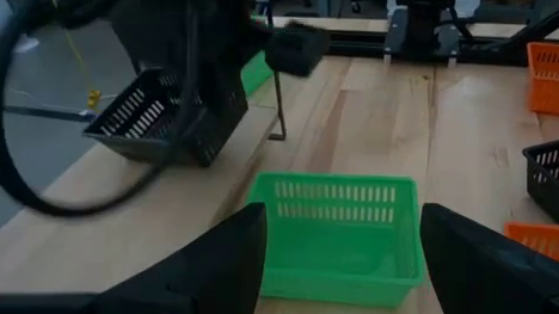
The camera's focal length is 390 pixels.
Depth estimate for the point at column 360, row 287, please. (in m) Round it. The camera is 0.29 meters from the point at column 360, row 287.
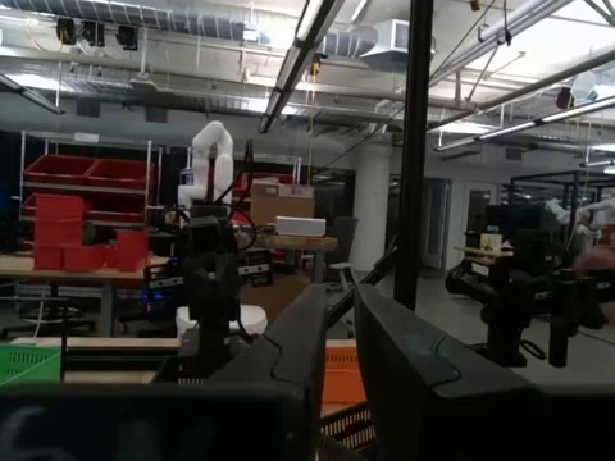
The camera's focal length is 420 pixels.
Depth estimate for the point at column 282, row 121, please. (in m) Round it. The camera is 4.90 meters from the point at column 282, row 121.
